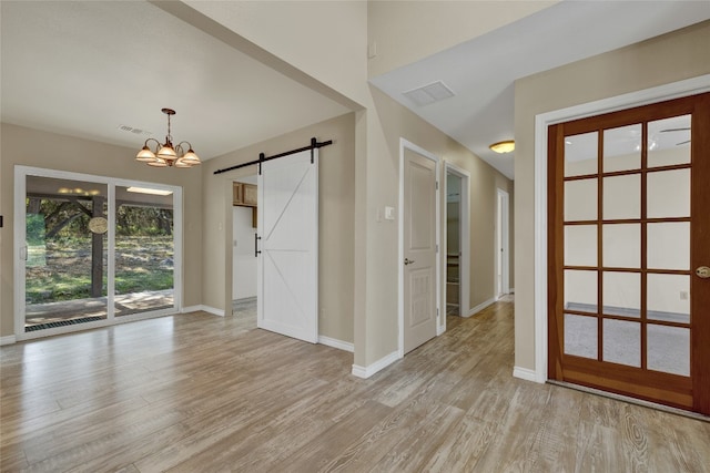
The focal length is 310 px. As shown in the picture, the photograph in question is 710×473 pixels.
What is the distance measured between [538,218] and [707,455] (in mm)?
1665

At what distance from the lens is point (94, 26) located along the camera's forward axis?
208 cm

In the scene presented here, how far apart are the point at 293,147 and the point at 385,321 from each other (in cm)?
248

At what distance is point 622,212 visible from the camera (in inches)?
92.9

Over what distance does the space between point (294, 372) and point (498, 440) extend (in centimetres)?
176

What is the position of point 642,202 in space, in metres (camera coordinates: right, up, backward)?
(2.13, 0.25, -2.27)

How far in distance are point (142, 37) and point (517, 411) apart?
12.4 ft

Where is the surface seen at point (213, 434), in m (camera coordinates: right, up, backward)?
(-0.90, -1.26, -1.95)

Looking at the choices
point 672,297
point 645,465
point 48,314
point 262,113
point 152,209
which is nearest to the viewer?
point 645,465

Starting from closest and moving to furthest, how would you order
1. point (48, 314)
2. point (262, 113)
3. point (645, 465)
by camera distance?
point (645, 465), point (262, 113), point (48, 314)

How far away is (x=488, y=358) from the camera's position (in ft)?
10.4

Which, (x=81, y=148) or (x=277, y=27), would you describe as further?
(x=81, y=148)

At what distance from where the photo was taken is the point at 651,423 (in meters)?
1.99

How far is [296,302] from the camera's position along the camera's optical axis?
391 centimetres

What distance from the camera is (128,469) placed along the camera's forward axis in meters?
1.66

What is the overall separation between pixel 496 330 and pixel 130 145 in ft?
19.6

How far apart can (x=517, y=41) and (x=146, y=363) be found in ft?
14.2

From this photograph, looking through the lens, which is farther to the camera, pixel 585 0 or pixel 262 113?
pixel 262 113

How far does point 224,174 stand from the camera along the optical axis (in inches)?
200

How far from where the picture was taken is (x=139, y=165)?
4.88 metres

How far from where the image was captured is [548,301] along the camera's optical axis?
2582 millimetres

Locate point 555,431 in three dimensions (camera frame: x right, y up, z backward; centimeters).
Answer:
(127, -124, -194)

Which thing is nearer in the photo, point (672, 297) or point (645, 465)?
point (645, 465)
